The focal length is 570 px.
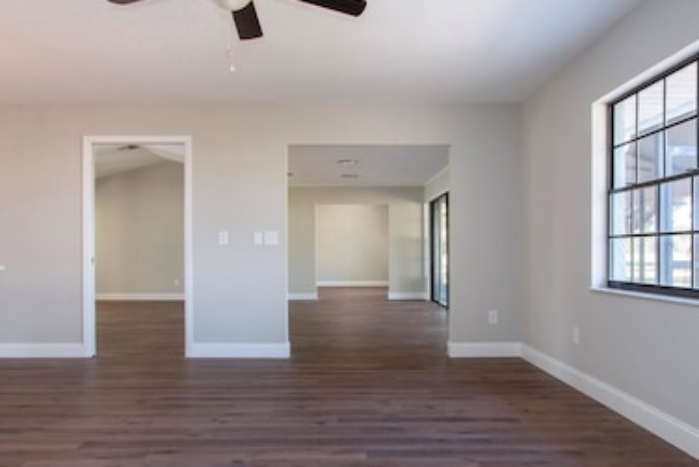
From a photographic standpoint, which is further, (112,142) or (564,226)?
(112,142)

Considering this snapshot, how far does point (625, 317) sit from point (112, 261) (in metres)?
12.0

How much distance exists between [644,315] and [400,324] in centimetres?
520

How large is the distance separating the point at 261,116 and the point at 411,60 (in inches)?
77.6

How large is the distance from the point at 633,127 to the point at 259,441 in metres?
2.98

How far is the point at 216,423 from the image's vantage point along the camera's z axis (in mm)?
3484

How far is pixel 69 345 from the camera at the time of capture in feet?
19.7

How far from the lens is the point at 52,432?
3453 millimetres

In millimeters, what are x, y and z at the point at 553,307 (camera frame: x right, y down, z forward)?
(1703, 619, 4526)

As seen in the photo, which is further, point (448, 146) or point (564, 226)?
point (448, 146)

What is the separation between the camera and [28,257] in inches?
240

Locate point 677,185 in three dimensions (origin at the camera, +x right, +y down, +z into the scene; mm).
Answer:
(1837, -276, 2970)

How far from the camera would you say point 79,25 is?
393 cm

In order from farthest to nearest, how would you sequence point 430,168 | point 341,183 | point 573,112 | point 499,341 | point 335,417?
1. point 341,183
2. point 430,168
3. point 499,341
4. point 573,112
5. point 335,417

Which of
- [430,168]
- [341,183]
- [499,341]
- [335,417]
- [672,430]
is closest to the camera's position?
[672,430]

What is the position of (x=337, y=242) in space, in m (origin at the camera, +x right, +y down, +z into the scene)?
(-0.25, 0.28, 15.76)

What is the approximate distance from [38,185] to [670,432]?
19.5 ft

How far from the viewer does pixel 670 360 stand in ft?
9.08

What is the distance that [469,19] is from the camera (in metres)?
3.50

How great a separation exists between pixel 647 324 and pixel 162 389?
3.44 meters

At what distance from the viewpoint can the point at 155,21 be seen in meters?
3.78

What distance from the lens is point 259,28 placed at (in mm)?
3164

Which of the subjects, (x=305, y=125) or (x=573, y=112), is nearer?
(x=573, y=112)
